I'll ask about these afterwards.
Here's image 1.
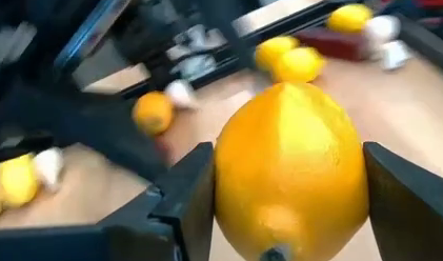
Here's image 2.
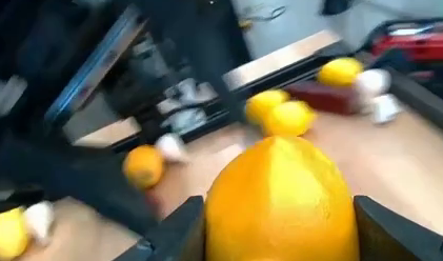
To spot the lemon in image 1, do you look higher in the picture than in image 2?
yes
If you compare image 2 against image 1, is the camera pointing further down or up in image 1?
down
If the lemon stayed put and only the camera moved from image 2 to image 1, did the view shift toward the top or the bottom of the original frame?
the bottom
